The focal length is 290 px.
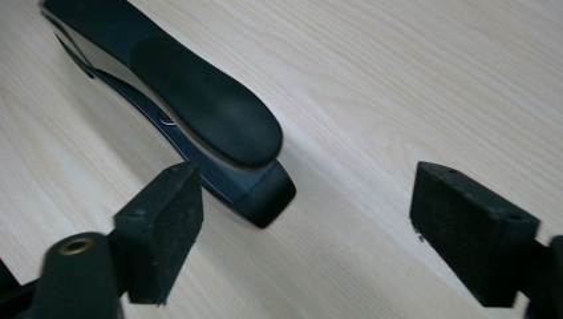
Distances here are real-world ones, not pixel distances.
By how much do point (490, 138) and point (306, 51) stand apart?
0.570 ft

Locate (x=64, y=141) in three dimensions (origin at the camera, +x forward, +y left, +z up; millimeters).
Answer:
(222, 168, 14)

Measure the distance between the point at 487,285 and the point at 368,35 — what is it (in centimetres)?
25.5

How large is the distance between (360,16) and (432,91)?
10.1 cm

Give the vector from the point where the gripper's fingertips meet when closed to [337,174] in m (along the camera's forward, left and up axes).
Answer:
(0.108, -0.035, -0.005)

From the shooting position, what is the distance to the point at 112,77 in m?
0.23

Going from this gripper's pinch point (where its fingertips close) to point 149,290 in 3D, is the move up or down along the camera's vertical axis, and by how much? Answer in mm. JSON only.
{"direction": "down", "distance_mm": 24}

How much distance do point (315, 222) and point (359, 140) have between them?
0.08 metres

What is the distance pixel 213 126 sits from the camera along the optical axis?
0.402 feet

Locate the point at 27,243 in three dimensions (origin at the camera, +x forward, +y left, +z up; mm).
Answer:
(194, 172, -57)

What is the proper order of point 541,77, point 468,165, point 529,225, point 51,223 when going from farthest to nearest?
point 541,77 → point 468,165 → point 51,223 → point 529,225

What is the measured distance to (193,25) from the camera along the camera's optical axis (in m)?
0.27

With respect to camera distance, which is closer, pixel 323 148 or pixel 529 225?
pixel 529 225

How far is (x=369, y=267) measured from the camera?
197 millimetres

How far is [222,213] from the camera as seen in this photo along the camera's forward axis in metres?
0.21

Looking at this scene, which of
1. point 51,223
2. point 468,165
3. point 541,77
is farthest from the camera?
point 541,77

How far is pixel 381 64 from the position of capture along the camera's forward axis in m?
0.26

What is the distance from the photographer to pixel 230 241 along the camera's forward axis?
0.656 feet

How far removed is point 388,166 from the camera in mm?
225

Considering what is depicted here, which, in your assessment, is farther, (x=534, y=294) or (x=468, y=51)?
(x=468, y=51)

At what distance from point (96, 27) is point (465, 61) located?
11.61 inches

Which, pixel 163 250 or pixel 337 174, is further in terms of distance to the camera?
pixel 337 174

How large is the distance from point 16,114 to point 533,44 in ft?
1.52

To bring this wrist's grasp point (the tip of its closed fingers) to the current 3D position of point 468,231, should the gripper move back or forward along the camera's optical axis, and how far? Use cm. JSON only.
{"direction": "back", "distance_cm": 4.1}

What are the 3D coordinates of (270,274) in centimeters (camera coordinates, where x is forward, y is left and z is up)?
(19.3, 0.7, -7.7)

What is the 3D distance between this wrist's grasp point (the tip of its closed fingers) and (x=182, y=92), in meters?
0.07

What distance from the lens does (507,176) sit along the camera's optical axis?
0.23 metres
